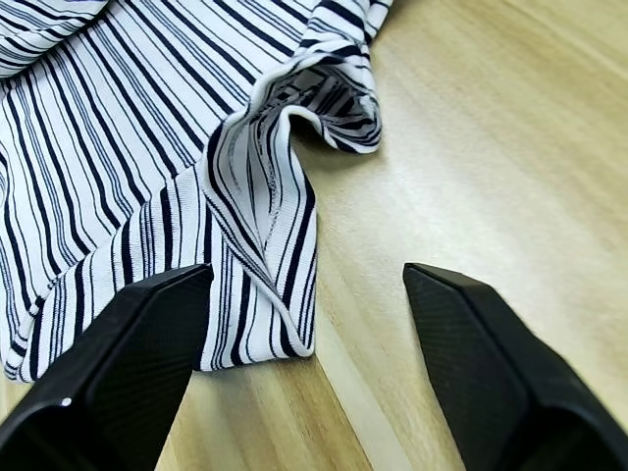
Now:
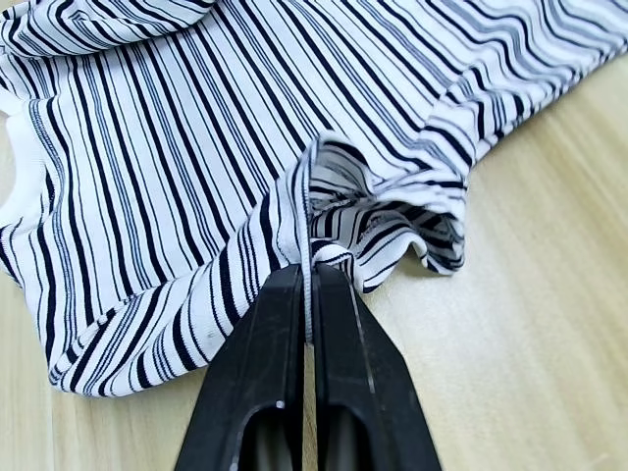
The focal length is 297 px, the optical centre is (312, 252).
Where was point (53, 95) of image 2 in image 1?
out of view
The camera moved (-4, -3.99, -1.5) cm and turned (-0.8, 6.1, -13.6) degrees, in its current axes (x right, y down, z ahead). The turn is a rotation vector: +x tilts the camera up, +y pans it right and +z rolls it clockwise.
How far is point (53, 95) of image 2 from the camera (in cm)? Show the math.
Same point in image 1: out of view, so can't triangulate
Estimated depth: about 20.8 cm
